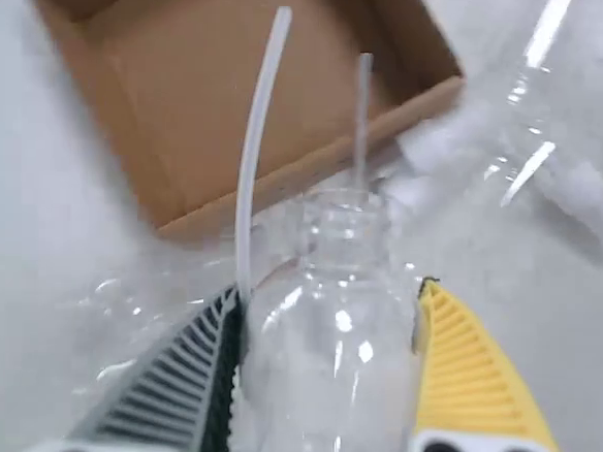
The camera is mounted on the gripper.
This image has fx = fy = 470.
- From where the camera sits, does point x=472, y=386 lie nearer than the thin white tube at pixel x=256, y=149?
Options: Yes | No
- Yes
- Say how far point x=472, y=386 is from the thin white tube at pixel x=256, y=149.
Options: 18.8cm | 33.6cm | 5.9cm | 10.5cm
- 18.8cm
- What's the distance from my viewpoint to point x=461, y=293?
Options: 13.3cm | 23.7cm | 7.5cm
- 23.7cm
- Is point x=50, y=153 in excess of 20cm from the lens?
Options: No | Yes
- Yes
- What's the distance between point x=501, y=241 and point x=321, y=70?
Options: 13.1cm | 6.5cm | 1.6cm | 3.2cm
- 13.1cm
- How far away from the viewer does point x=575, y=197 sit?
Options: 11.6cm | 23.2cm
- 23.2cm
- Point x=501, y=241 is less than 40cm from camera, true?
Options: Yes | No
- Yes
- Please tell me the depth of point x=321, y=70 as seen from the camera.
Options: 41.7cm | 25.6cm
- 25.6cm
